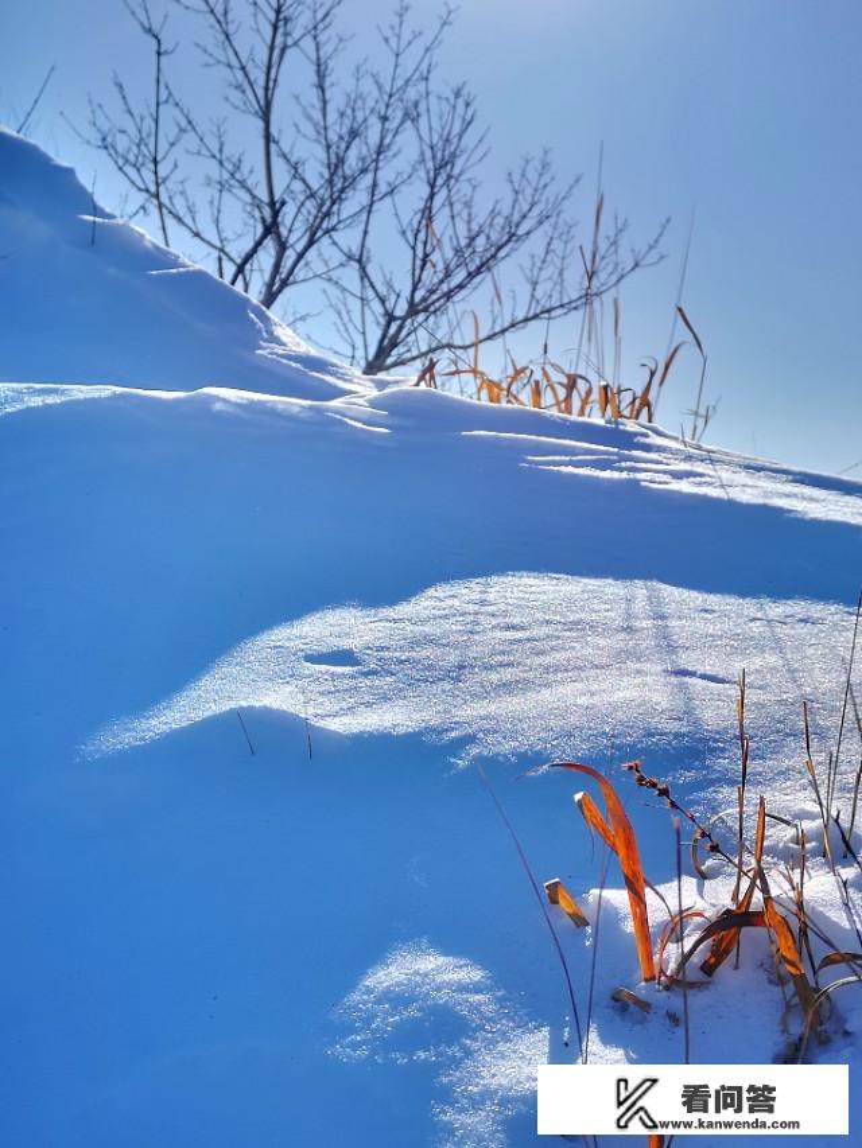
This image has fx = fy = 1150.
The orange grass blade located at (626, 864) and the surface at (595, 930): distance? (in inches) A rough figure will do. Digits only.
4

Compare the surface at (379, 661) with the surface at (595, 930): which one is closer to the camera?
surface at (595, 930)

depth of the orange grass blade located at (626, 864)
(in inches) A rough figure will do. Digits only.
37

